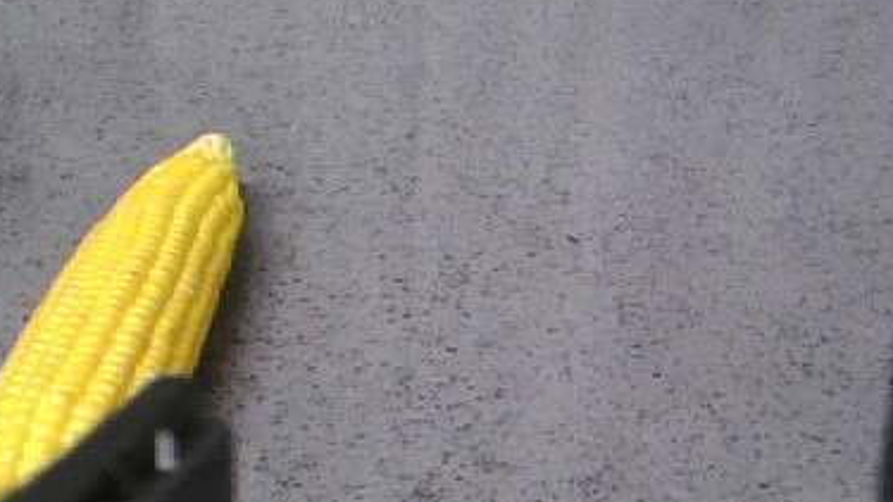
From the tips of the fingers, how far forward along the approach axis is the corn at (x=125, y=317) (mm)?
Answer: Roughly 197 millimeters
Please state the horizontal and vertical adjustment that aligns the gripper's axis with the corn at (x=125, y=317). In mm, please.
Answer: 120 millimeters left; 97 millimeters down
